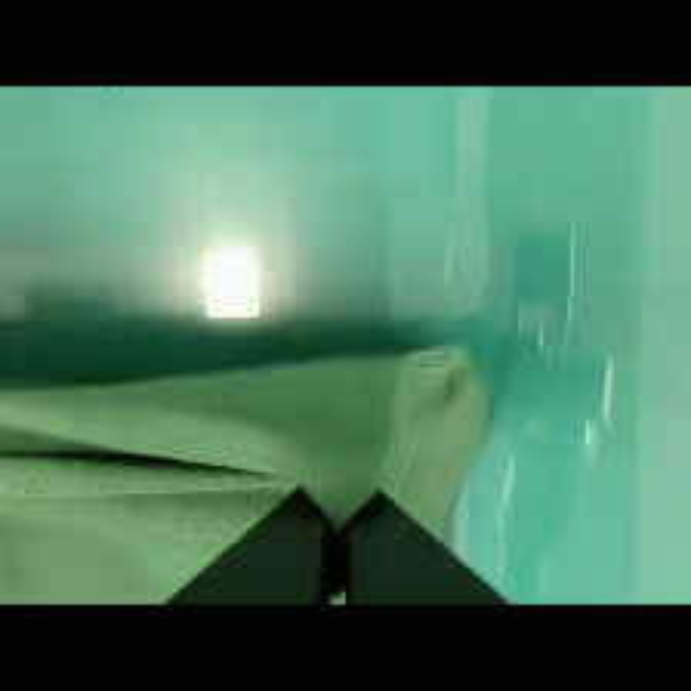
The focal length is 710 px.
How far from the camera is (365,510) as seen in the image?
14.2 cm

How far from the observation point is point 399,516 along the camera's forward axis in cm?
13.7

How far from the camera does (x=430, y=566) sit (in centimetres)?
11.5

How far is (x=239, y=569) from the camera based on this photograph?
115mm

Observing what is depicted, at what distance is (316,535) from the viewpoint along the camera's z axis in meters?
0.128

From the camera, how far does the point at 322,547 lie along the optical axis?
128 mm

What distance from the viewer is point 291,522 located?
0.134 metres

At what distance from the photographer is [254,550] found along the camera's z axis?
121 millimetres
